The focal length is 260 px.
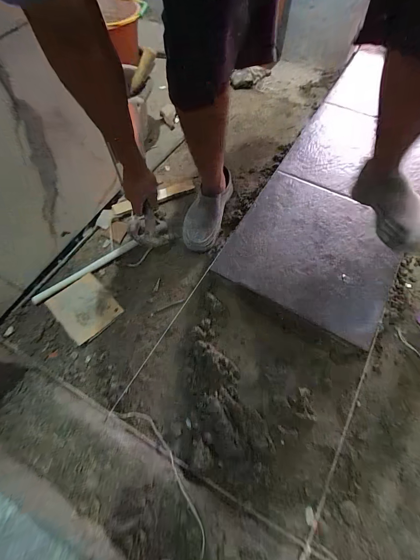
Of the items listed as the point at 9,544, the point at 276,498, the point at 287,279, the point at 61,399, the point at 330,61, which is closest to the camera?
the point at 9,544

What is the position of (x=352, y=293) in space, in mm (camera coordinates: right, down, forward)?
(339, 33, 631)

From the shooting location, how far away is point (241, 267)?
2.192 feet

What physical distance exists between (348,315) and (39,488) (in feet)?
2.206

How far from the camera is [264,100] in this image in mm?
1015

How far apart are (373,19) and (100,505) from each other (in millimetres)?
831

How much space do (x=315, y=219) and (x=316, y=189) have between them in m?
0.114

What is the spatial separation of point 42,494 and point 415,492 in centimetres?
66.7

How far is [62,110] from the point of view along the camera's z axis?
55.0 centimetres

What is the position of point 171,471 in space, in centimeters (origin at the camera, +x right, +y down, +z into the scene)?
(-6.7, 33.9, 47.0)

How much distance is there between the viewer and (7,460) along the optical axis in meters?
0.453

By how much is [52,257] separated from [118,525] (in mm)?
596

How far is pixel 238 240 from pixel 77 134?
451mm

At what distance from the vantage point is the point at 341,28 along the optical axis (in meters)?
0.985

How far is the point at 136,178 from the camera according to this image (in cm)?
54.2

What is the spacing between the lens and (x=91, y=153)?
66.2 cm

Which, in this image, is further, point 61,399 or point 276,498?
point 61,399

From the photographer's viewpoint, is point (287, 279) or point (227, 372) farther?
point (287, 279)

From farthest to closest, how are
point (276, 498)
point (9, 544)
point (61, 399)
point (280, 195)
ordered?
1. point (280, 195)
2. point (61, 399)
3. point (276, 498)
4. point (9, 544)

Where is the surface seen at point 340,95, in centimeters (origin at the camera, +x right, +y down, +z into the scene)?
(57.5, -81.3, 116.4)

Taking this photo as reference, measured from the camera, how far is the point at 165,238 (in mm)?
703

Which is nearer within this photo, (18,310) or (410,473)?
(410,473)

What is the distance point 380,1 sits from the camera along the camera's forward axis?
334 mm
